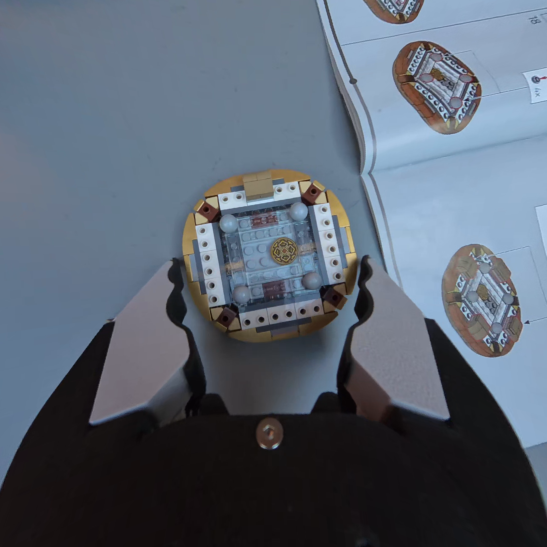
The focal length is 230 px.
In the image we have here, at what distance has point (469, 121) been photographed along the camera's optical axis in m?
0.14

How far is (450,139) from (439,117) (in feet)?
0.05

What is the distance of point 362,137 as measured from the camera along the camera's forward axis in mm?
144

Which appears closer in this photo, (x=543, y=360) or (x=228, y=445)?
(x=228, y=445)

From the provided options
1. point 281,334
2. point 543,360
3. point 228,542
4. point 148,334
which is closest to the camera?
point 228,542

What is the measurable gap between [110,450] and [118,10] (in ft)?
0.84

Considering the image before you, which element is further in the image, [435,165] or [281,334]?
[435,165]

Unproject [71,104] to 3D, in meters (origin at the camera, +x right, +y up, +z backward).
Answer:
(-0.136, 0.113, -0.154)

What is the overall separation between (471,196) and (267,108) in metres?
0.15

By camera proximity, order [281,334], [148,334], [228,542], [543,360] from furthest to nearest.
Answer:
[543,360]
[281,334]
[148,334]
[228,542]

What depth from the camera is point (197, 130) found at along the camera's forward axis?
15.6 cm

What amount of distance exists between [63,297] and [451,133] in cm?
26.8

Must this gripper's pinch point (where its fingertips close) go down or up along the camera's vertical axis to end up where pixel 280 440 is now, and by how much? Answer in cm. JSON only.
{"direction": "down", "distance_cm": 4.9}

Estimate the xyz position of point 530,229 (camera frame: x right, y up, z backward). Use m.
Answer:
(0.175, 0.030, -0.156)

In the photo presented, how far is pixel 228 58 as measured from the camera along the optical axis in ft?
0.53

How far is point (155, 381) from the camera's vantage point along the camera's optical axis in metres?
0.07

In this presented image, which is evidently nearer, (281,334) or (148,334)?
(148,334)

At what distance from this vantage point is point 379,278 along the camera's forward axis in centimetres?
10.7

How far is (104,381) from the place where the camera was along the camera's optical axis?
6.4 centimetres

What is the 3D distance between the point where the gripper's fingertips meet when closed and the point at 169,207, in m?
0.07

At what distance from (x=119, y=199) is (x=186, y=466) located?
161mm

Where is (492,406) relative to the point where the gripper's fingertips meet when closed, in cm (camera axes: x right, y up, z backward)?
(5.7, -4.7, 9.5)

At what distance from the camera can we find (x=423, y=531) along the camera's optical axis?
0.04 meters

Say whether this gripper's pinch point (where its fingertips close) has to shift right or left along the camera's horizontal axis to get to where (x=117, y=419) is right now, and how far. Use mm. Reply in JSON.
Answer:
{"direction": "left", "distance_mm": 37}

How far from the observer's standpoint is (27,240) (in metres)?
0.15

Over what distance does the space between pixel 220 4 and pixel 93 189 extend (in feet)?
0.52

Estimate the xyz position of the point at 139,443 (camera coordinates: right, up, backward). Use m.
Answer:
(-0.028, -0.036, -0.049)
